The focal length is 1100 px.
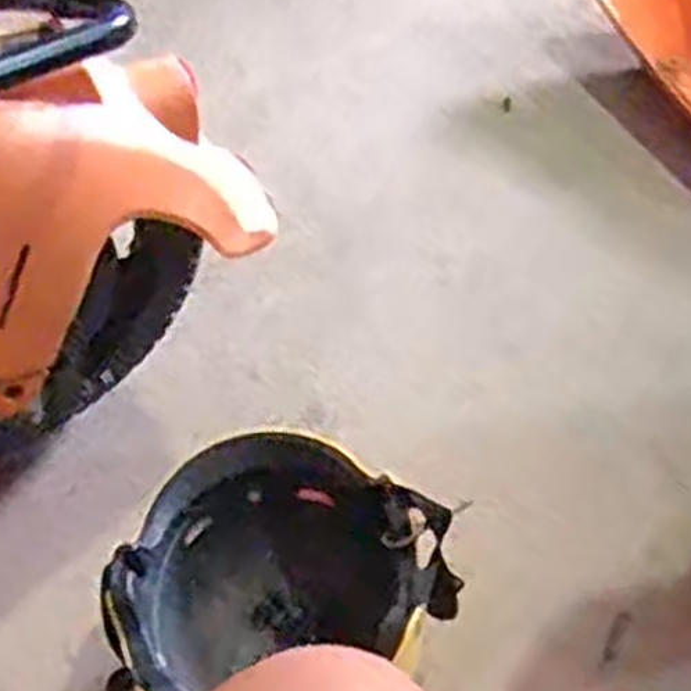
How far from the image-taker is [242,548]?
831 mm

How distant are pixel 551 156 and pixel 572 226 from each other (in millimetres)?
95

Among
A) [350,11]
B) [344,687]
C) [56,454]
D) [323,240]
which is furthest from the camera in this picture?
[350,11]

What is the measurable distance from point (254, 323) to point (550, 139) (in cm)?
38.7

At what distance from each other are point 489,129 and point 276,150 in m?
0.23

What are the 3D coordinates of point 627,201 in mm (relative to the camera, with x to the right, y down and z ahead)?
(285, -145, 1113)

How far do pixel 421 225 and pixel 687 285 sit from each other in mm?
267

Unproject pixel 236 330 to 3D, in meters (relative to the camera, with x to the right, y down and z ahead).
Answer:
(-0.100, -0.013, 1.010)

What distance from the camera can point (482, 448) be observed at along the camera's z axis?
954mm

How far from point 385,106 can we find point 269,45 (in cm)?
14.5

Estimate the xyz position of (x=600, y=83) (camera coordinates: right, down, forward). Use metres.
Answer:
(0.273, -0.280, 1.183)

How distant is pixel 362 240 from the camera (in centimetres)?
110.7

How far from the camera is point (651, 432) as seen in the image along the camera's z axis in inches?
37.77

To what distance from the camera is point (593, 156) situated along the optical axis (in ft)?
3.78

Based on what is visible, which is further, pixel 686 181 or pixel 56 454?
pixel 686 181

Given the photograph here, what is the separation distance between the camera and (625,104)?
1174mm

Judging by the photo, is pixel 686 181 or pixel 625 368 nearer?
pixel 625 368

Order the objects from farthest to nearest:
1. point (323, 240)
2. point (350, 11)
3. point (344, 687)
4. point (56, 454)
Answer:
point (350, 11) → point (323, 240) → point (56, 454) → point (344, 687)

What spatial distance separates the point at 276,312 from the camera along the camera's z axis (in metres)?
1.03

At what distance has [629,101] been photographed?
117.3 cm

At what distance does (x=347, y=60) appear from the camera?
3.942 ft

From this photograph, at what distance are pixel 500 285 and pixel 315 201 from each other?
20.6 cm

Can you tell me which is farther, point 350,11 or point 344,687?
point 350,11
